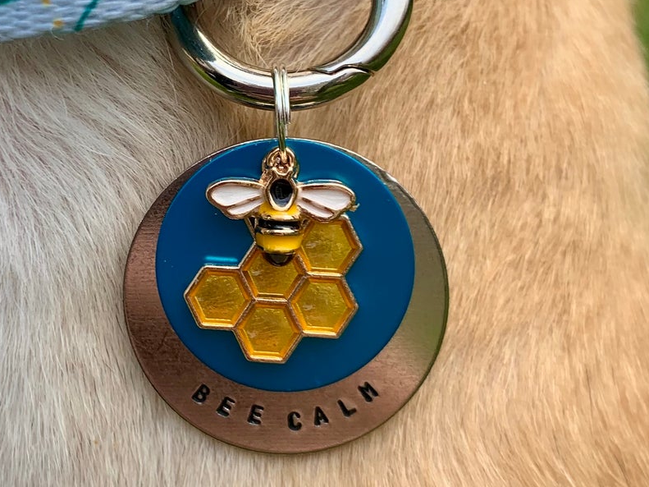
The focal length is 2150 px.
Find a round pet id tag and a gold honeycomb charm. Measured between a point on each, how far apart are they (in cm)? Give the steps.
Round pet id tag: pixel (286, 295), depth ≈ 21.1 cm
Gold honeycomb charm: pixel (280, 293), depth ≈ 21.1 cm
Offset in the image plane ≈ 0.1 cm
Depth offset = 21.1 - 21.1 = 0.0 cm
Straight-line distance = √(offset in the image plane² + depth offset²) = √(0.1² + 0.0²) = 0.1 cm
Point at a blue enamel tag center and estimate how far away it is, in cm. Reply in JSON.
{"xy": [234, 241], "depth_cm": 21.3}
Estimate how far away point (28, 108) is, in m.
0.22
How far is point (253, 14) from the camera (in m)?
0.22
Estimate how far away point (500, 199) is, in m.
0.23
